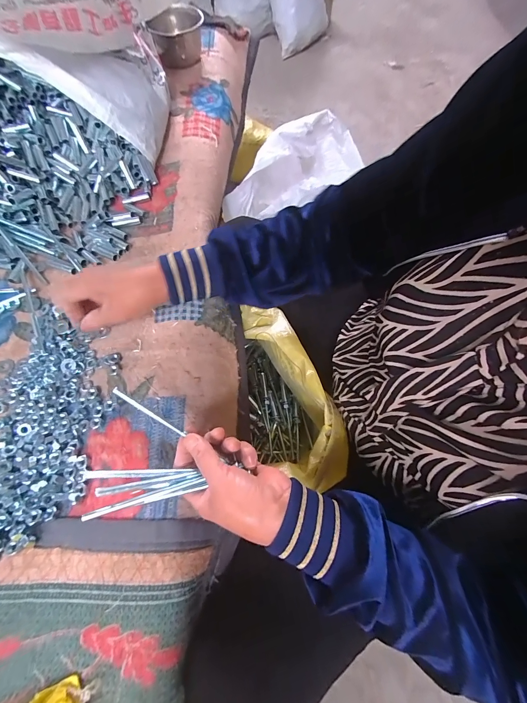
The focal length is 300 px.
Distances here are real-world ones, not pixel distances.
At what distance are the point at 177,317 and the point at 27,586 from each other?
12.29 inches

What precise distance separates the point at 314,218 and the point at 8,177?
459 mm

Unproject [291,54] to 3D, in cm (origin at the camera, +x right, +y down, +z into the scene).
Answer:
(15.7, -168.6, 170.2)

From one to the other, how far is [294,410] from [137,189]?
1.526 ft

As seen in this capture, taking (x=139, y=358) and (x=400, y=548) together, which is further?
(x=139, y=358)

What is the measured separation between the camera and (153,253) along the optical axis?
0.446 metres

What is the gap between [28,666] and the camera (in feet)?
0.856

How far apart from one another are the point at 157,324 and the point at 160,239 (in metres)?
0.147

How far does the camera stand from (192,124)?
57.0cm

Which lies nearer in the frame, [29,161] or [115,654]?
[115,654]

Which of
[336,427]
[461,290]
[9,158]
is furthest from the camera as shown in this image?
[9,158]

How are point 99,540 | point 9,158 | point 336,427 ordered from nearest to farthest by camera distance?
point 99,540 → point 336,427 → point 9,158

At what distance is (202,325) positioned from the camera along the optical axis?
39.9 cm

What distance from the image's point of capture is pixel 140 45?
557 millimetres

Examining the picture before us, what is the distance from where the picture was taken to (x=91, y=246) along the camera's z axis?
45.3 centimetres

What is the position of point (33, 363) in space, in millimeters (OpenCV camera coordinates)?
(-289, 15, 377)

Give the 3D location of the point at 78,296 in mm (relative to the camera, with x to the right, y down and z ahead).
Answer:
(-204, -60, 330)

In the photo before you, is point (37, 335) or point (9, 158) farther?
point (9, 158)

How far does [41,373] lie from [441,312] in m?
0.434

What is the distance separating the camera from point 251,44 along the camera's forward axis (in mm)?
773

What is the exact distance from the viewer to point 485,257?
194 millimetres

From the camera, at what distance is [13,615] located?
0.274 m

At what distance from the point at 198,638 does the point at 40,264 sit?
0.513 metres
